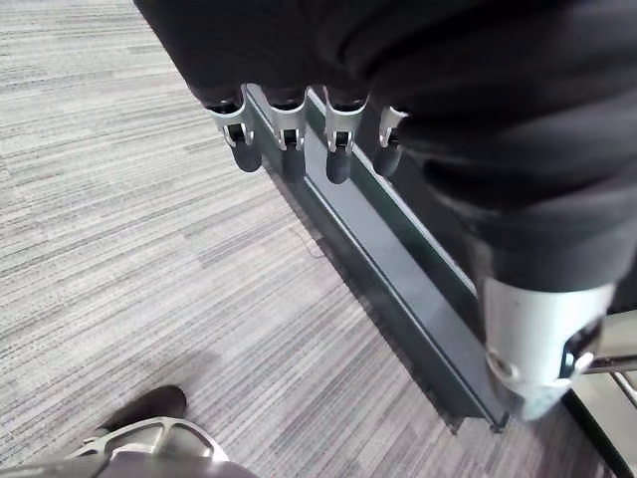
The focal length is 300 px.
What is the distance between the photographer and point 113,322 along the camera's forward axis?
0.534 m

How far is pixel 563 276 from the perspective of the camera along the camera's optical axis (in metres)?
0.065

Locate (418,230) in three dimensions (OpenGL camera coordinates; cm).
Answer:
(21.8, 4.5, -72.2)

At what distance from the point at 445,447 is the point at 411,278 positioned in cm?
38.9

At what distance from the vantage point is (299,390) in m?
0.607

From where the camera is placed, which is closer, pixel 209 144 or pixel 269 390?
pixel 269 390

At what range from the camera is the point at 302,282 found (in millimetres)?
709

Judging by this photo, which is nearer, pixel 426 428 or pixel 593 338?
pixel 593 338

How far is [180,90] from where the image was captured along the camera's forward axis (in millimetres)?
794

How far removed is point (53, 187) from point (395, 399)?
32.47 inches

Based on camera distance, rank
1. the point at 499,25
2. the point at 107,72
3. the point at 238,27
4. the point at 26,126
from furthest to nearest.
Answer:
the point at 107,72 → the point at 26,126 → the point at 238,27 → the point at 499,25

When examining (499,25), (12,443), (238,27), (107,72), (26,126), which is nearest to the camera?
(499,25)

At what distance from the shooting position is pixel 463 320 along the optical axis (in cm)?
65.8

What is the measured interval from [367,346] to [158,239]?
1.686ft

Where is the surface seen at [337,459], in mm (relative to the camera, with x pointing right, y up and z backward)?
(20, -403, -580)

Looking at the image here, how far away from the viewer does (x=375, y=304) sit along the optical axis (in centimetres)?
72.4

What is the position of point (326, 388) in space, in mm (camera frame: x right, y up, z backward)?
(-1, -290, -629)

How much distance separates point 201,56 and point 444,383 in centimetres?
74.3

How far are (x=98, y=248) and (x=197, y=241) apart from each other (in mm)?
173

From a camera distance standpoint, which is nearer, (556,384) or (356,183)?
(556,384)

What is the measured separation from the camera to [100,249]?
1.868ft

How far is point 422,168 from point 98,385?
62.6 cm

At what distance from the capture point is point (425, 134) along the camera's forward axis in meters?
0.066
